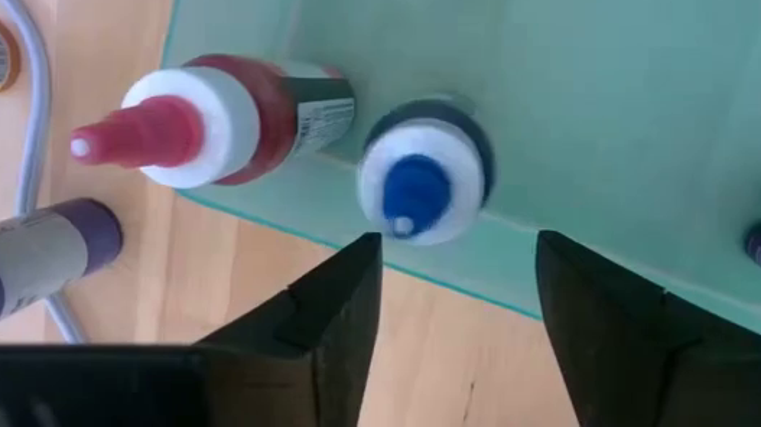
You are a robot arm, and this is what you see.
From the fingertips, the distance to the red-capped bottle comes to 2.5 in.
